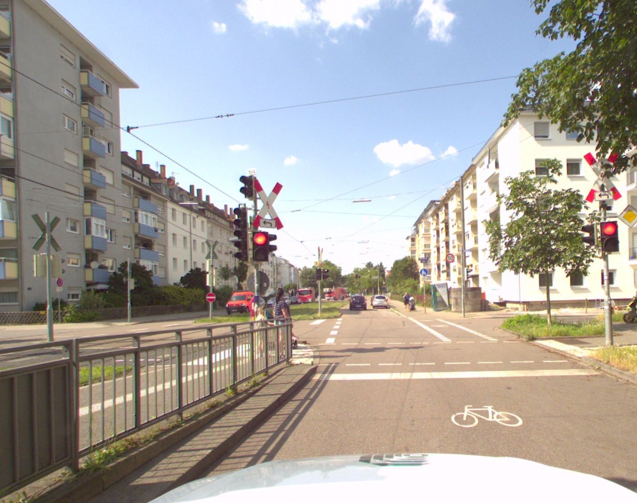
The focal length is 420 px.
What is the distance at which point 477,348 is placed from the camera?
1035cm

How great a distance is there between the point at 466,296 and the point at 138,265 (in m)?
35.9

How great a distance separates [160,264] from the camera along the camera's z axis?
55.3 meters

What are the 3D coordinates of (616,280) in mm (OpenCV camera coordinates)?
(22408, 2029, 28598)

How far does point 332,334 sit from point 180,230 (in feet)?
162

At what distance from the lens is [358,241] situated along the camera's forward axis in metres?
54.8

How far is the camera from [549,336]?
1182cm

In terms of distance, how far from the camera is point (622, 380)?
5960 millimetres

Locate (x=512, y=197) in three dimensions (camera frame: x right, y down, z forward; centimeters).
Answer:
(732, -204, 1521)

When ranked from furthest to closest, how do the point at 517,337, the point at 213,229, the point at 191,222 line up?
the point at 213,229, the point at 191,222, the point at 517,337

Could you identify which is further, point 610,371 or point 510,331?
point 510,331

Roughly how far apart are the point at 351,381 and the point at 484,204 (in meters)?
34.6

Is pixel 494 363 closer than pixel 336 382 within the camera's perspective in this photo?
No

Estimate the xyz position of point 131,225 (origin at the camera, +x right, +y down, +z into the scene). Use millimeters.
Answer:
(-19302, -2490, 49708)

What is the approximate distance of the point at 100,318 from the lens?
33151 millimetres

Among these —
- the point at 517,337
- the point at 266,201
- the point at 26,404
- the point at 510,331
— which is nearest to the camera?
the point at 26,404

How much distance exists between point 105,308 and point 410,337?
2794 centimetres

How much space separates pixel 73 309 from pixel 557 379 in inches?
1336

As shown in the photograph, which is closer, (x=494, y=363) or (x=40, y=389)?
(x=40, y=389)

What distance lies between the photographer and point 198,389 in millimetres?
5094

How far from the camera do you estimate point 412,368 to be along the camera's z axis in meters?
8.02

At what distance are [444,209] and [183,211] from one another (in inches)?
1441

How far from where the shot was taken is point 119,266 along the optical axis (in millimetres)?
41436
